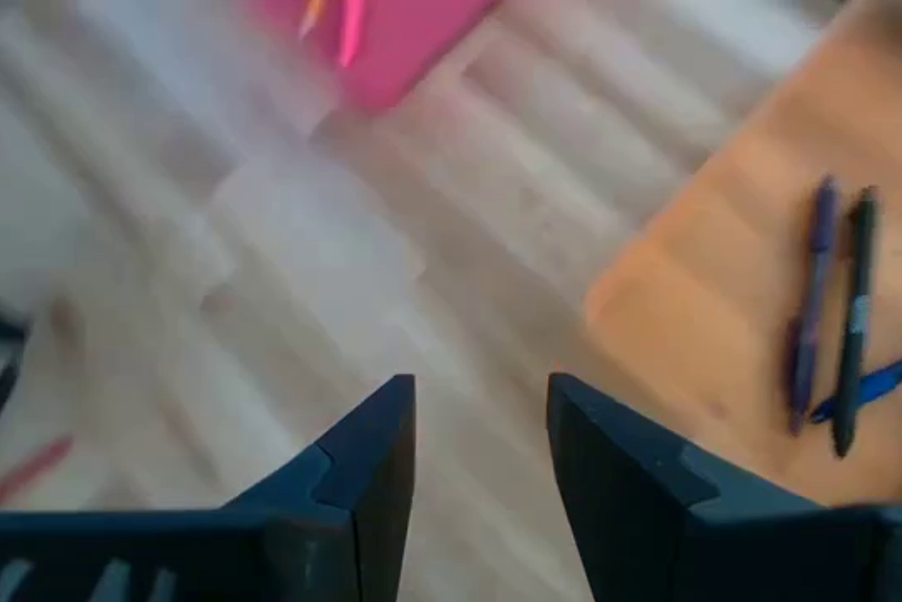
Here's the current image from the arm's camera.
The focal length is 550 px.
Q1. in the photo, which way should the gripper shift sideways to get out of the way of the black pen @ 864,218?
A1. left

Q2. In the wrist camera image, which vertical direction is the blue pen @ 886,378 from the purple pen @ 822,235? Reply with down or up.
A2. down

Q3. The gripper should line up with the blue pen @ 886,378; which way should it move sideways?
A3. right

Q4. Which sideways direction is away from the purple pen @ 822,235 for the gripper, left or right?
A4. left

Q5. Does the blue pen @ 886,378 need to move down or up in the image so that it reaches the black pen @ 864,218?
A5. up

